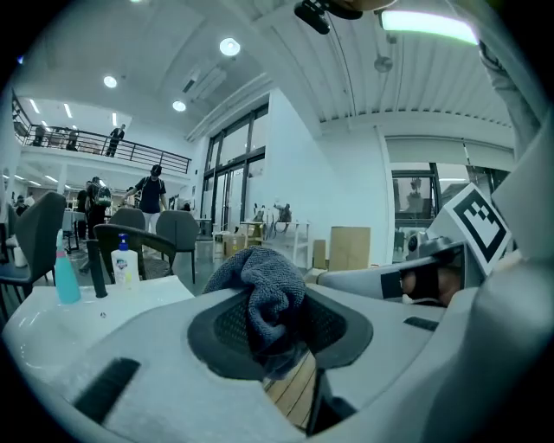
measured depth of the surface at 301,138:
2.4 metres.
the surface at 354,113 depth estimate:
1.7 metres.
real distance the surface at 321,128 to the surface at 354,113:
0.6 metres.
